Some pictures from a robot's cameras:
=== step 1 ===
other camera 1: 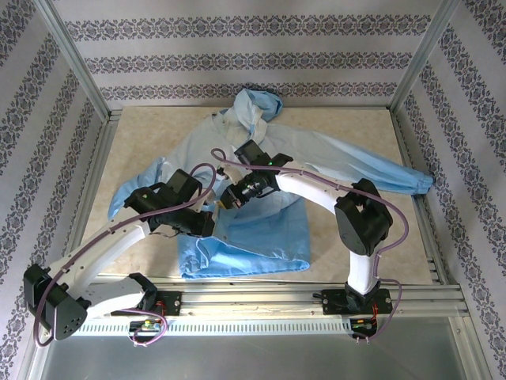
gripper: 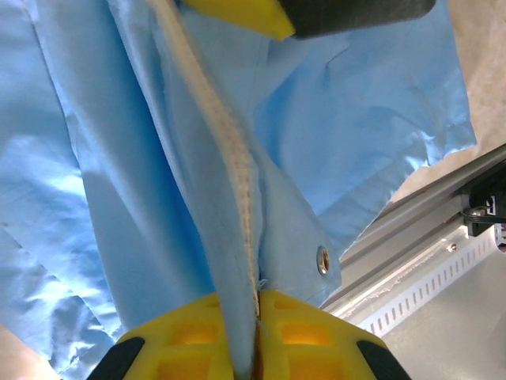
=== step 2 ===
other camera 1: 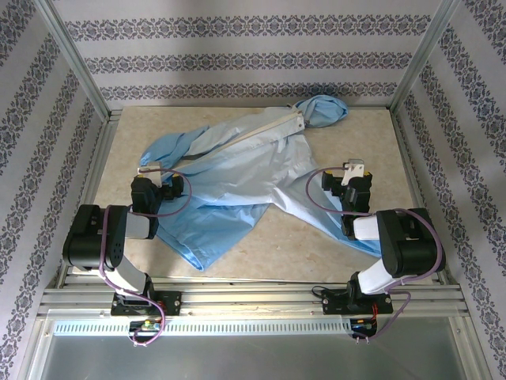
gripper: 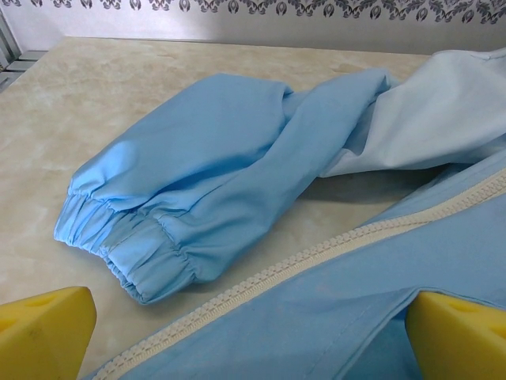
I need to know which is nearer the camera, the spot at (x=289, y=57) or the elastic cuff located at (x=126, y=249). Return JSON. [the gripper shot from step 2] {"answer": "elastic cuff located at (x=126, y=249)"}
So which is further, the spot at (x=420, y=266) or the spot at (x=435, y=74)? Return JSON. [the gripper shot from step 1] {"answer": "spot at (x=420, y=266)"}
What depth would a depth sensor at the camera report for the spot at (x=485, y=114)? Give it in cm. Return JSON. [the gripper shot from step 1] {"answer_cm": 35.3}
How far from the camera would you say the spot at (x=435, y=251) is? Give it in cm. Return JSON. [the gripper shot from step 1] {"answer_cm": 36.1}
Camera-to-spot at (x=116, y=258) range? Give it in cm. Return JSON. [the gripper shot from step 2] {"answer_cm": 14.9}
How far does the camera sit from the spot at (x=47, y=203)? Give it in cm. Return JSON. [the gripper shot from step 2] {"answer_cm": 21.2}
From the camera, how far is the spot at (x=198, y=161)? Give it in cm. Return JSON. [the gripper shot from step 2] {"answer_cm": 17.8}
